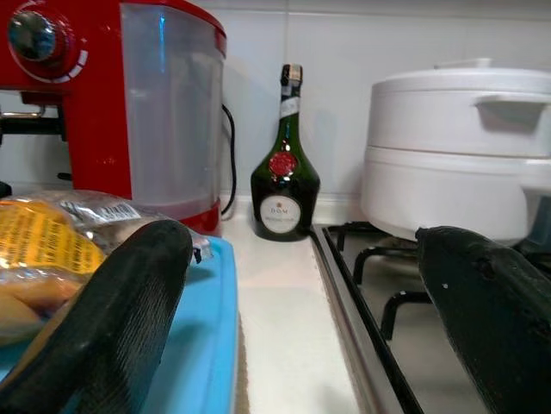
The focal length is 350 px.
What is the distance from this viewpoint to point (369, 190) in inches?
16.07

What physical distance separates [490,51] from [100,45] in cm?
54.7

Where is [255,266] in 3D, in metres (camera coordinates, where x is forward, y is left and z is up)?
(0.403, 0.024, -0.073)

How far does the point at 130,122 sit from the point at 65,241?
0.25 m

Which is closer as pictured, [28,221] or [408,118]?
[28,221]

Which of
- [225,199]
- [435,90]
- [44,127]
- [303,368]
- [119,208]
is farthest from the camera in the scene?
[225,199]

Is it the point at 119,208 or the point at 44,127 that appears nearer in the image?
the point at 119,208

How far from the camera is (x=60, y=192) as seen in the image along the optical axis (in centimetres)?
17.5

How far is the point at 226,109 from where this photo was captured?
532 millimetres

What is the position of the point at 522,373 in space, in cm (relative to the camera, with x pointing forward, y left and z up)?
(6.3, -4.5, -3.1)

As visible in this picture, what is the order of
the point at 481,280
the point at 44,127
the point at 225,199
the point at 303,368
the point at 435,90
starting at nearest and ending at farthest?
the point at 481,280 → the point at 303,368 → the point at 435,90 → the point at 44,127 → the point at 225,199

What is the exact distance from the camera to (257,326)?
11.04 inches

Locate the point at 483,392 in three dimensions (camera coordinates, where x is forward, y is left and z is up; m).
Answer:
(0.074, -0.044, -0.040)

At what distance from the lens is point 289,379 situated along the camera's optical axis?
0.22 m

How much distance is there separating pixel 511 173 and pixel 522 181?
1.2 centimetres

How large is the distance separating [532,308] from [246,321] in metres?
0.25

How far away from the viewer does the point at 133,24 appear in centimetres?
33.2

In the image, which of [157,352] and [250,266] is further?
[250,266]

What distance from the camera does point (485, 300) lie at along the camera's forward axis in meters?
0.07

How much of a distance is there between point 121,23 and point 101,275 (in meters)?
0.34

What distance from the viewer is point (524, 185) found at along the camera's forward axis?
32.2 cm

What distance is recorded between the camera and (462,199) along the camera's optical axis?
331mm

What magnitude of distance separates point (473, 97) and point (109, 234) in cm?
32.2
